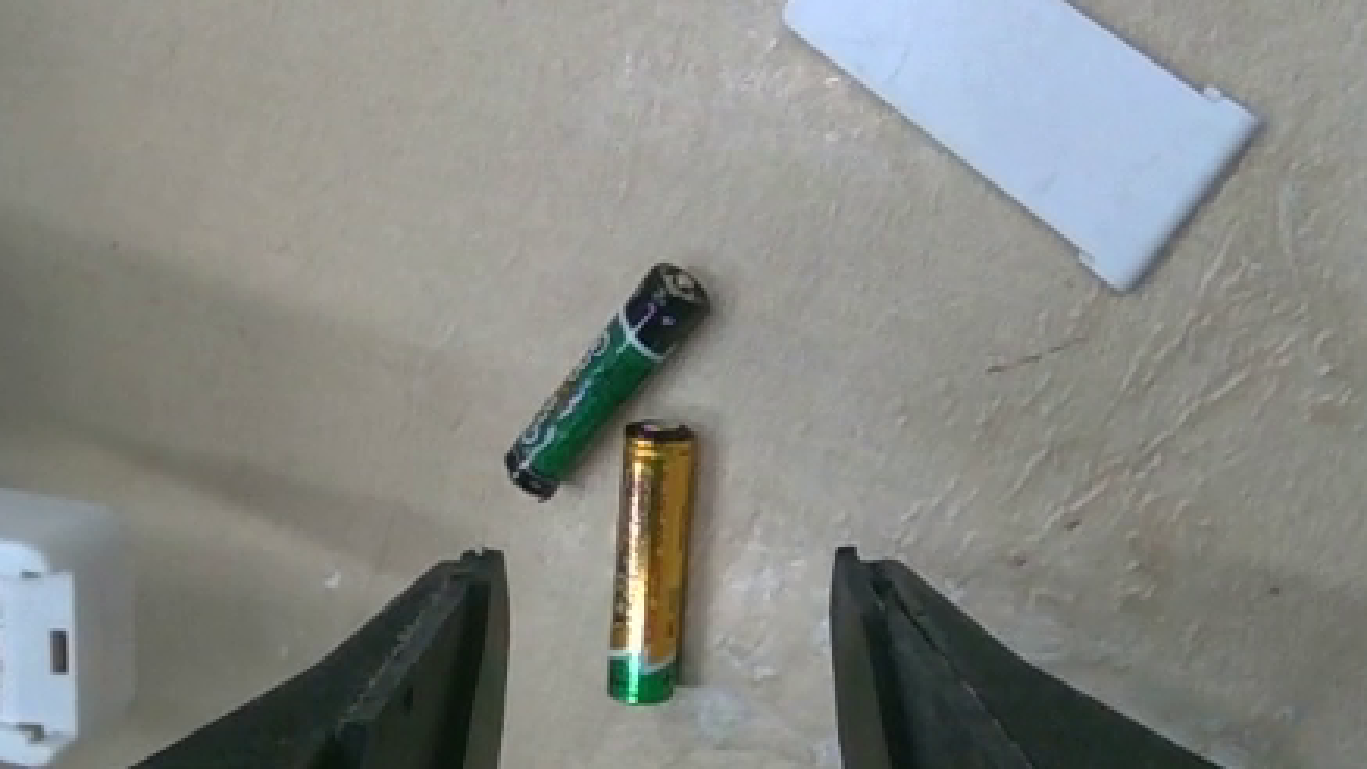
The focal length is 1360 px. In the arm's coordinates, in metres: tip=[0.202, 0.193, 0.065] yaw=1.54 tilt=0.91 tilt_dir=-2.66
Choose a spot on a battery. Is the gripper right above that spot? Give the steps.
Battery: at (658, 317)
Spot straight below the gripper: (871, 488)
Gap right in the picture ~ -0.030 m
Gap up in the picture ~ 0.023 m
Picture right, in the arm's axes = (cos(yaw), sin(yaw)) = (cos(1.54), sin(1.54)) = (0.031, 1.000)
Picture up, in the arm's axes = (-sin(yaw), cos(yaw)) = (-1.000, 0.031)
Move = gap right * picture right + gap up * picture up = -0.030 * (0.031, 1.000) + 0.023 * (-1.000, 0.031) = (-0.024, -0.029) m
New position = tip + move = (0.202, 0.193) + (-0.024, -0.029) = (0.178, 0.164) m
Length of the move = sqrt((-0.024)**2 + (-0.029)**2) = 0.038 m
Lined up (within 0.02 m)? 0.038 >= 0.02, so no
